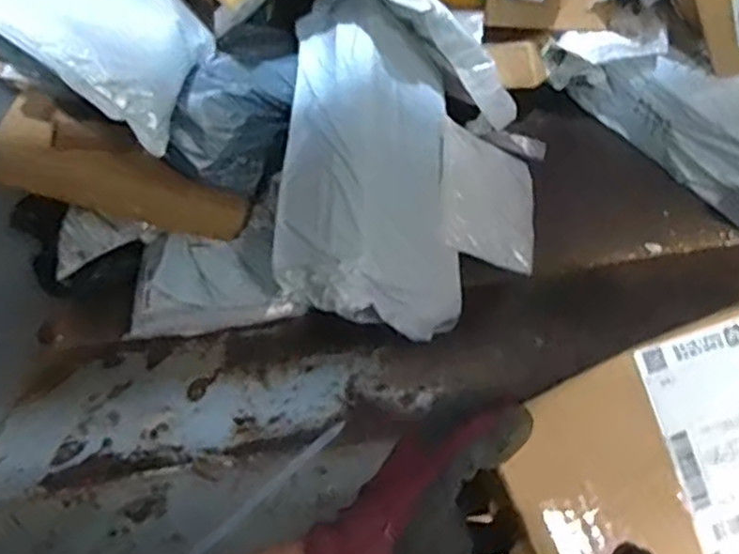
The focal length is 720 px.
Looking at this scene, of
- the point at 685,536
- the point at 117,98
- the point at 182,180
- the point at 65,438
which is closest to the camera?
the point at 685,536

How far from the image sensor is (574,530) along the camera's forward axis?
39.6 cm

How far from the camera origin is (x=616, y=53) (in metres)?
0.65

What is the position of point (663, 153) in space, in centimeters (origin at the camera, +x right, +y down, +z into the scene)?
(31.7, -13.2, 73.4)

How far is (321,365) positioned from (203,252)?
162mm

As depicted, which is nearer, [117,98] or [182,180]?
[117,98]

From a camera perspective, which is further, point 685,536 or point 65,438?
point 65,438

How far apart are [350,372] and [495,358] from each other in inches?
4.88

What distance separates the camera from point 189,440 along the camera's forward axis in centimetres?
60.9

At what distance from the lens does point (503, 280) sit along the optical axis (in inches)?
28.56

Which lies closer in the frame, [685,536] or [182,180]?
[685,536]

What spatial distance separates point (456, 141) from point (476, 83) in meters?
0.06

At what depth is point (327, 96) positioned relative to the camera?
0.64m

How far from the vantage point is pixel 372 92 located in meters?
0.63

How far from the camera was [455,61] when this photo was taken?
0.66 m

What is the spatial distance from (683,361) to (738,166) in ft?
1.05

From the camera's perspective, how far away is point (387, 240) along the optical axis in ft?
1.91

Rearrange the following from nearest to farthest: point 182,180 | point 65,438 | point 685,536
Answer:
point 685,536 → point 65,438 → point 182,180

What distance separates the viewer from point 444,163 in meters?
0.69

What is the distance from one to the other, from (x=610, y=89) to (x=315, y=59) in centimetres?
31.4

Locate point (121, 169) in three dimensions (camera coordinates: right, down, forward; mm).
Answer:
(-221, -102, 698)

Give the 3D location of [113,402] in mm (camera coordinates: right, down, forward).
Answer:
(-209, 101, 668)

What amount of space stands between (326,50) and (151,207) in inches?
8.79
